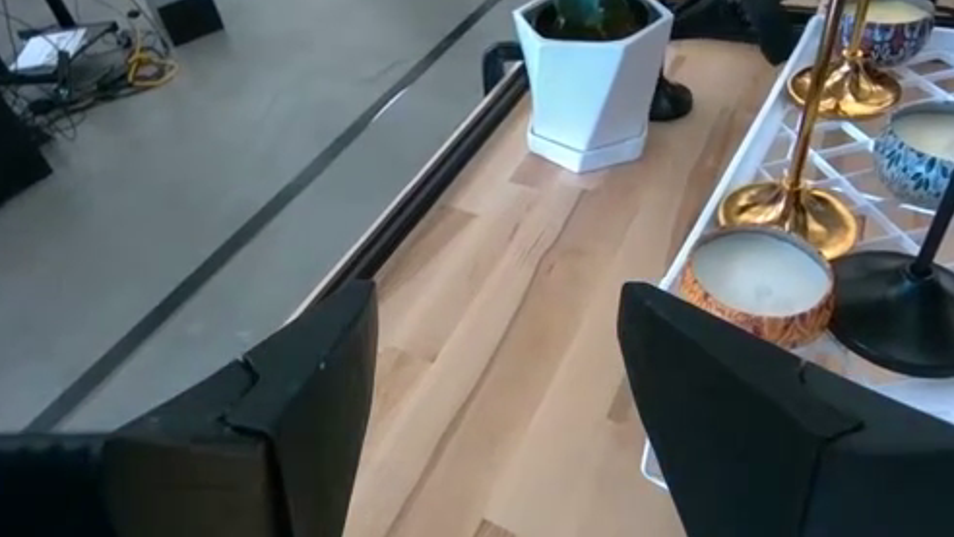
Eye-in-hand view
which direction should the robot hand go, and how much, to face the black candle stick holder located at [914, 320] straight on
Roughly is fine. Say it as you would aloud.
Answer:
Right by seven inches, down by three inches
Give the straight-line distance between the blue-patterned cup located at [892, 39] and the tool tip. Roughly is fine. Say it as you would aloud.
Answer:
Seventeen inches
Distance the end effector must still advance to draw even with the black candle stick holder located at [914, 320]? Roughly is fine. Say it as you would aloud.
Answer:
Five inches
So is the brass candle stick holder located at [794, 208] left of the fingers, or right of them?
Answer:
Right
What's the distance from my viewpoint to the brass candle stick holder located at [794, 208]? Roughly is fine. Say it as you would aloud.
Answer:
Thirteen inches
